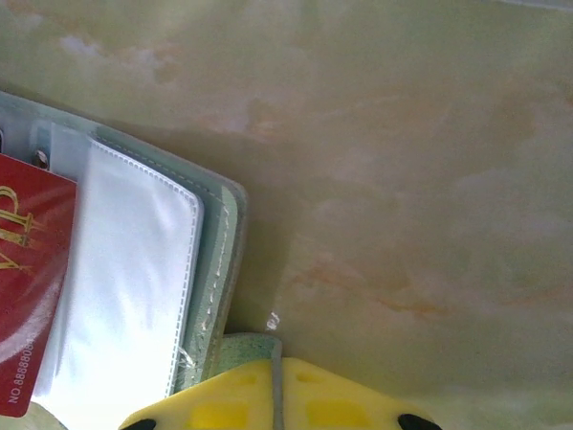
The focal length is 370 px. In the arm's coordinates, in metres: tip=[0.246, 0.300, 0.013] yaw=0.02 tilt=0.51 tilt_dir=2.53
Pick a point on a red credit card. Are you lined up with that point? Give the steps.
Red credit card: at (16, 206)
Going straight down, the gripper lands at: (279, 372)
Offset right in the image ≈ -0.074 m
Offset up in the image ≈ 0.043 m
Image right, in the arm's axes = (cos(yaw), sin(yaw)) = (cos(0.02), sin(0.02)) = (1.000, 0.020)
Image up, in the arm's axes = (-sin(yaw), cos(yaw)) = (-0.020, 1.000)
Move = offset right × image right + offset up × image up = -0.074 × (1.000, 0.020) + 0.043 × (-0.020, 1.000) = (-0.075, 0.042) m
New position = tip + move = (0.246, 0.300) + (-0.075, 0.042) = (0.171, 0.342) m
Length of the move = √((-0.075)² + 0.042²) = 0.086 m
Lined up (within 0.02 m)? 0.086 ≥ 0.02, so no
